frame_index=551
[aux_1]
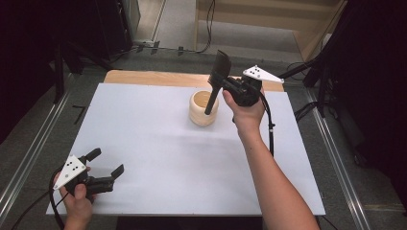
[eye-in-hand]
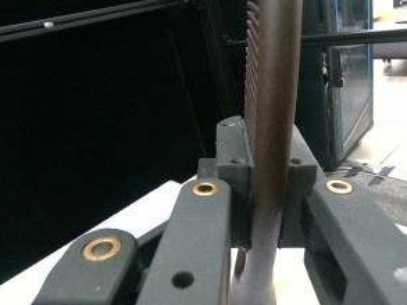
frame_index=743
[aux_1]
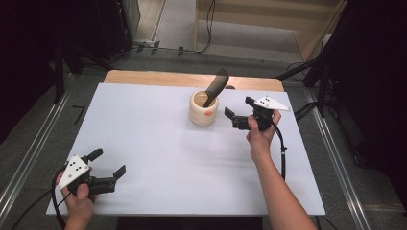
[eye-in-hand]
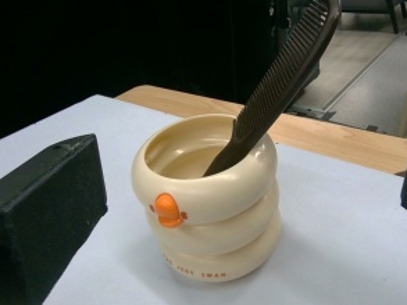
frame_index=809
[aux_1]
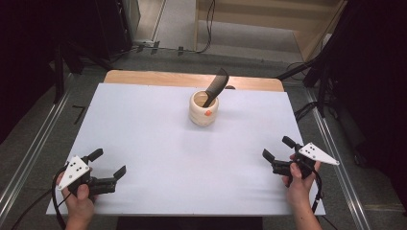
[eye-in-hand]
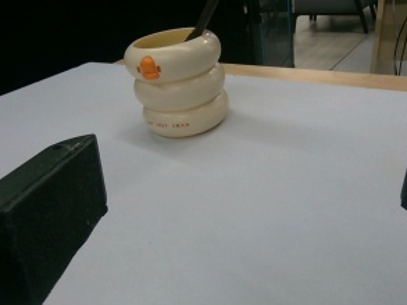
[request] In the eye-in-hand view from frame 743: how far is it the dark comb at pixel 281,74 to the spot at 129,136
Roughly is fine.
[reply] 0.3 meters
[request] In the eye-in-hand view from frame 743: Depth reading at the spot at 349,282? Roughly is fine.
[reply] 0.2 meters.
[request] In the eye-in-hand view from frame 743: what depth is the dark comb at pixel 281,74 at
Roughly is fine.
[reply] Looks like 0.2 meters.
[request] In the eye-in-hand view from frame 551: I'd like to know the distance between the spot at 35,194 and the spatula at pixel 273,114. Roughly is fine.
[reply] Around 1.2 meters, point to point.
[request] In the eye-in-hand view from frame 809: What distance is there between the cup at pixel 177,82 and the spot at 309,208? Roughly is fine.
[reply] Looks like 0.2 meters.
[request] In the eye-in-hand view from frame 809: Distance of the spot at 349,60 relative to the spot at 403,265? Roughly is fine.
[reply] That's roughly 2.6 meters.
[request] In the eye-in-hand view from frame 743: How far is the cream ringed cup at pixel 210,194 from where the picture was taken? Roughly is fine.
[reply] 0.2 meters or so.
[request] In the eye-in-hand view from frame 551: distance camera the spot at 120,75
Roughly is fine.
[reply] The depth is 1.2 meters.
